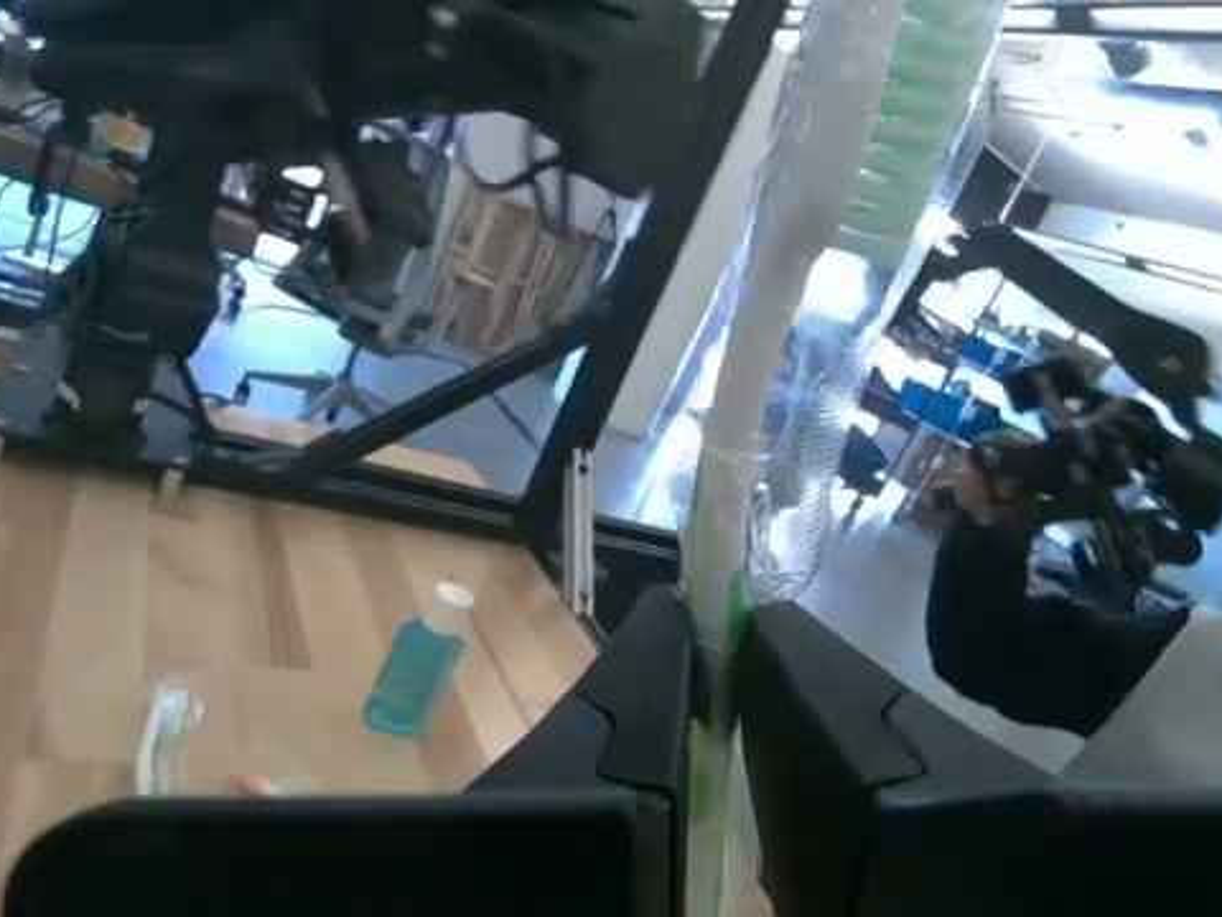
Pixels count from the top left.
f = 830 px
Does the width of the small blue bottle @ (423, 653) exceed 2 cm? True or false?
true
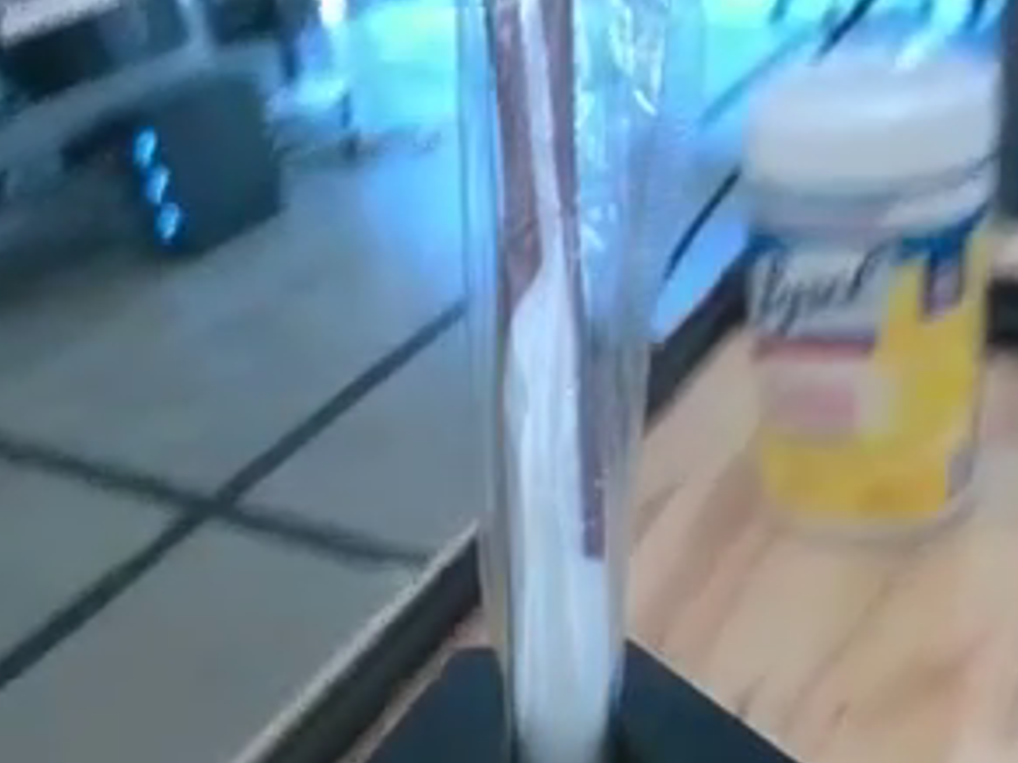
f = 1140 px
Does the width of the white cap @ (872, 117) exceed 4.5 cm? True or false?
true
